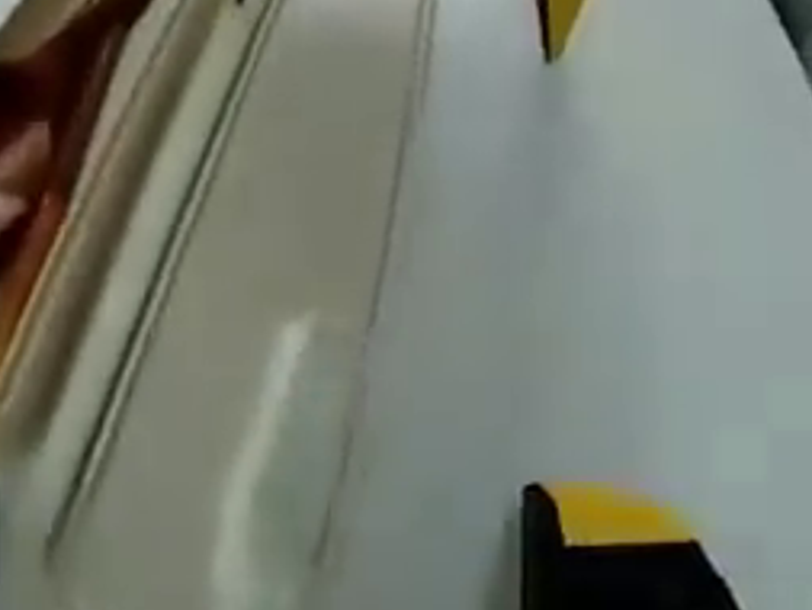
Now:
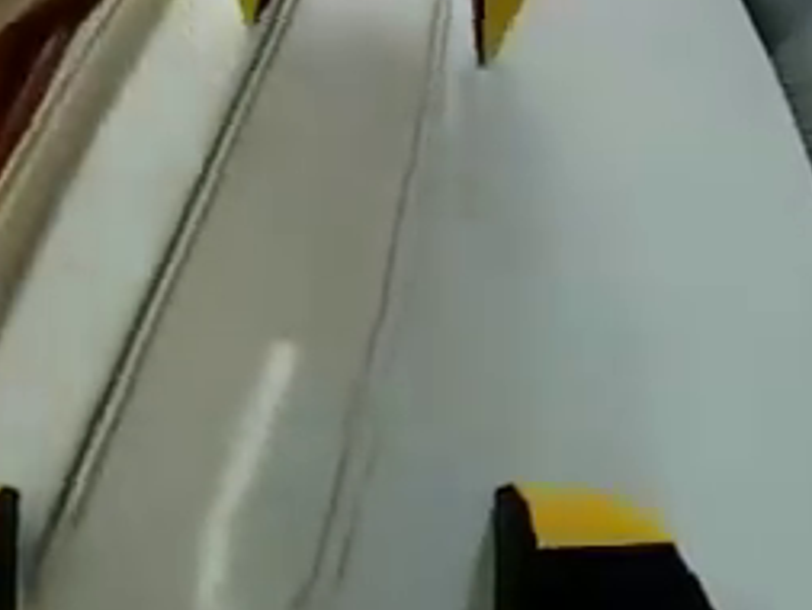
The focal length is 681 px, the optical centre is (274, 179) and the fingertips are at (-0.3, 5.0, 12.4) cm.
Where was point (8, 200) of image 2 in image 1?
[88, 210]
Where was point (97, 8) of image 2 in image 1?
[151, 7]
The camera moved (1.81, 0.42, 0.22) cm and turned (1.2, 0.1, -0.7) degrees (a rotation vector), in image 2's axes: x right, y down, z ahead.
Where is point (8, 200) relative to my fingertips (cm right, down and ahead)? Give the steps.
In image 1: (88, 210)
Lens distortion: too large to triangulate
Depth ≈ 15.2 cm
Right of the camera ≈ -6.3 cm
Down from the camera ≈ 0.5 cm
Offset = (right, down, depth) - fingertips = (-6.3, 0.5, 15.2) - (-0.3, 5.0, 12.4) = (-6.0, -4.5, 2.8) cm
Between the fingers? no
